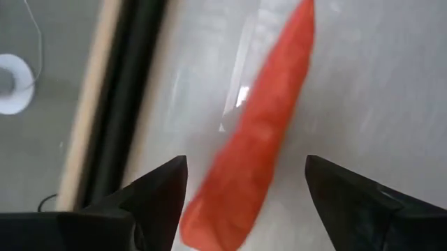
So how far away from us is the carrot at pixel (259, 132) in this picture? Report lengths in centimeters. Approx. 11.3 centimetres.
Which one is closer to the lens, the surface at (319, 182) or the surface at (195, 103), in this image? The surface at (319, 182).
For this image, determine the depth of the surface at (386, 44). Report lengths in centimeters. Approx. 12.7 centimetres.
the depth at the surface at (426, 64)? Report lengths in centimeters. Approx. 12.5 centimetres.
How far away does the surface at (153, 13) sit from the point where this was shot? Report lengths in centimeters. Approx. 13.8 centimetres.
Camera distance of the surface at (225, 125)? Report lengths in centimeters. Approx. 14.2 centimetres.
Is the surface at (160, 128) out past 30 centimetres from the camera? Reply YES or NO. NO.
